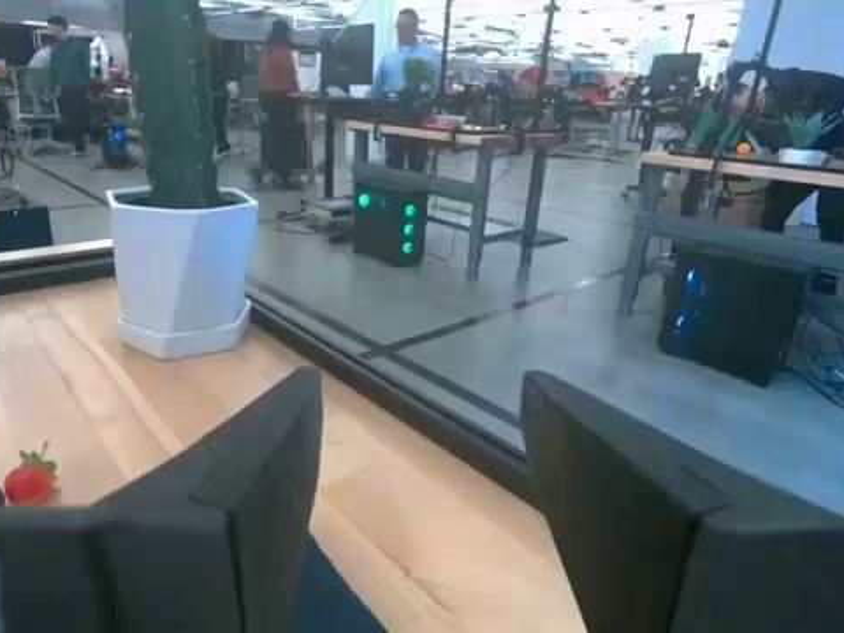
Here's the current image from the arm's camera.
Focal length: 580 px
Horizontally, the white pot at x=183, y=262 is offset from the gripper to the left.
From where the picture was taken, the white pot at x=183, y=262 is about 50.4 cm away.
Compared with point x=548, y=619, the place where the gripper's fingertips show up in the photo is higher.
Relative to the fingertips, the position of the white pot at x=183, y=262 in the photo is higher.
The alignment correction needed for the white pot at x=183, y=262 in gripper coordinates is 17.4 cm left and 7.7 cm down.
